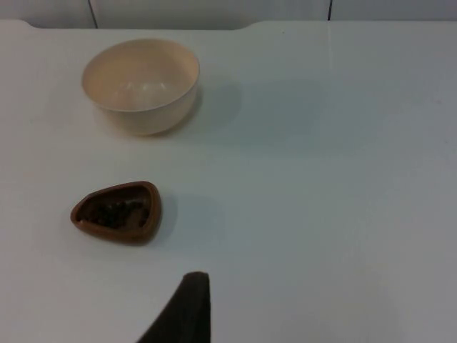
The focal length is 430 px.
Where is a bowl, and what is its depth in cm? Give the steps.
Location: (141, 80)
Edge pixels: (112, 46), (183, 118)
Size in the image = √((183 - 112)² + (118 - 46)²) = 101 px
Physical size ≈ 13.7 cm
Distance = focal length · physical size / size in the image = 430 · 13.7 / 101 = 58.3 cm
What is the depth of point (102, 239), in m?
0.47
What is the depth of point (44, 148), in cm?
55.6
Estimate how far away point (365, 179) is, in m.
0.50
